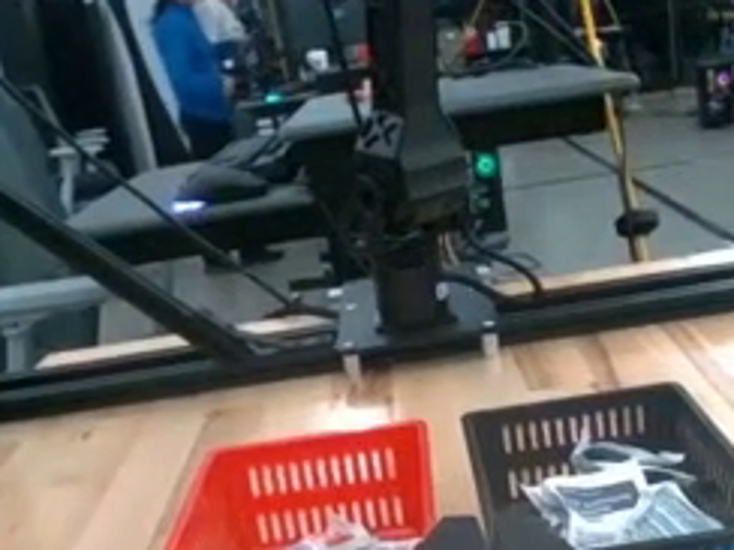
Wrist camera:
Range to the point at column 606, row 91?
Around 125.2 centimeters

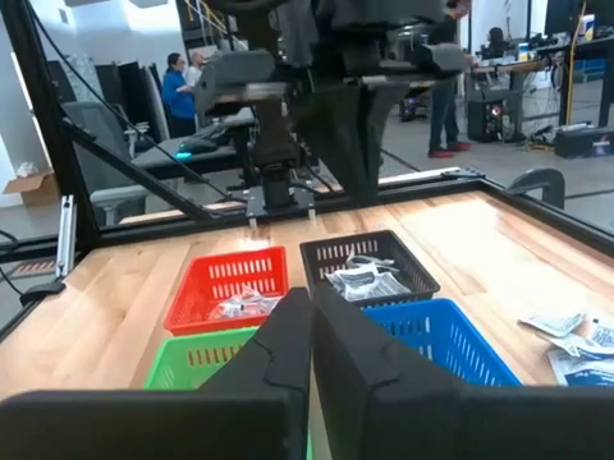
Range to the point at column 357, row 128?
Around 26.8 centimeters

